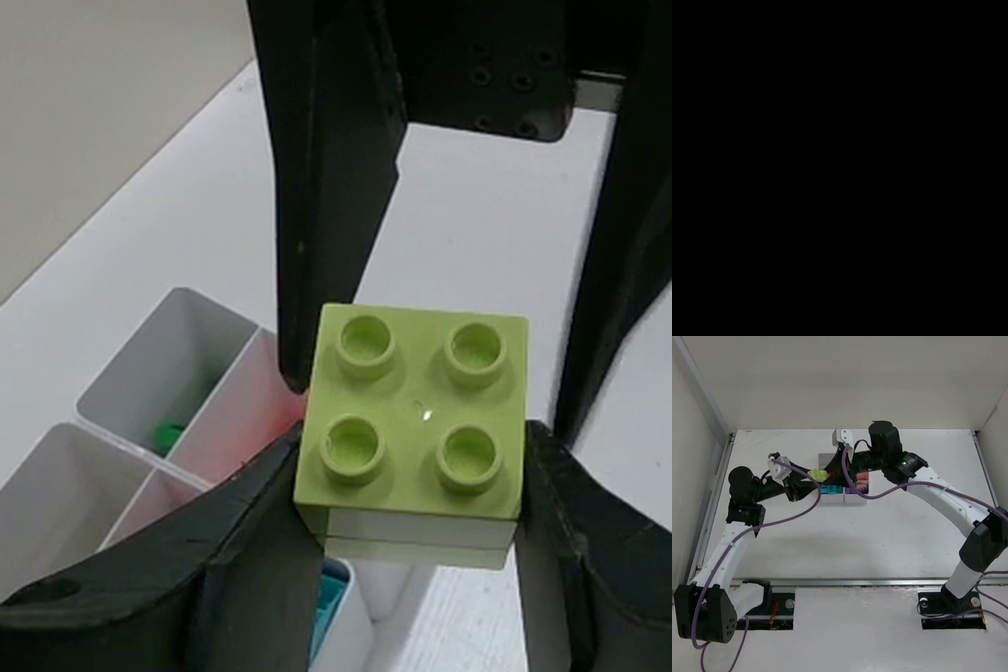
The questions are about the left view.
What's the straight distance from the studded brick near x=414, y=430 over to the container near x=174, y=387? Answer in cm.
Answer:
37
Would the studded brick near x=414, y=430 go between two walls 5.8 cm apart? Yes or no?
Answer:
yes
